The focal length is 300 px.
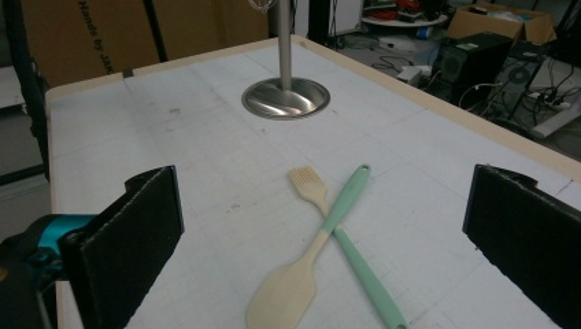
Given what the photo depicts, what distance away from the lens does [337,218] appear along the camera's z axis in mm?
289

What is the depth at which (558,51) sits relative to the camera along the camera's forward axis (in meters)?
2.183

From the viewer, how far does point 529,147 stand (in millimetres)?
399

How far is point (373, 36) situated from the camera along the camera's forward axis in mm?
2712

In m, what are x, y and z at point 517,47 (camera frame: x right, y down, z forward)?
(1.143, -0.588, 1.491)

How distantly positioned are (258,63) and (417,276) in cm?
50.9

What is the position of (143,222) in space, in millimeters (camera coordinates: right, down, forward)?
(-33, 13, 67)

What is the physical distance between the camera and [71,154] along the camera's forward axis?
15.48 inches

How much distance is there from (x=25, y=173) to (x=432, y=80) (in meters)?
2.044

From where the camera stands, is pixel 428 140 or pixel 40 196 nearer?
pixel 428 140

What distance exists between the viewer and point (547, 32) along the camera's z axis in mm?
2091

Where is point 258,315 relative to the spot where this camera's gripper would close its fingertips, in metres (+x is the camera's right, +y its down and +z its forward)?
(-0.034, 0.112, 0.118)

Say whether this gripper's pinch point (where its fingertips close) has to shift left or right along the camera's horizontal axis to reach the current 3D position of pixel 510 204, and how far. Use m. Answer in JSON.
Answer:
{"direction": "right", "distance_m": 0.045}

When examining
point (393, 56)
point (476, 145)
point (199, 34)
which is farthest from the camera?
point (393, 56)

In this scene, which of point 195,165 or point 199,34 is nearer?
point 195,165

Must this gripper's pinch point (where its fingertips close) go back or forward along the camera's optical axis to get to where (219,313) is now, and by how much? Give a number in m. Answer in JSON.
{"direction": "forward", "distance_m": 0.120}

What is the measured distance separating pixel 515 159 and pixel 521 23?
2245 mm

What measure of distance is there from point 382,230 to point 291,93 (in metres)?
0.286

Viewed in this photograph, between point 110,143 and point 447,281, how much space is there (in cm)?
43.3

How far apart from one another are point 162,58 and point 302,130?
5.960ft

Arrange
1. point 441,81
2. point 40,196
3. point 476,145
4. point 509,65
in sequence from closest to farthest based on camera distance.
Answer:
point 476,145, point 40,196, point 509,65, point 441,81

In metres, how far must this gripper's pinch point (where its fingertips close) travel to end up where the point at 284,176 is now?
0.242

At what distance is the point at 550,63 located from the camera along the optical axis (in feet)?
6.939

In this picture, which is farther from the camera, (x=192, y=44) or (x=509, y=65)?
(x=192, y=44)

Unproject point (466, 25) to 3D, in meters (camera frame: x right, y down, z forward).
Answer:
(1.358, -1.070, 2.283)

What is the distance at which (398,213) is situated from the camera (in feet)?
1.008

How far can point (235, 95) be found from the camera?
512mm
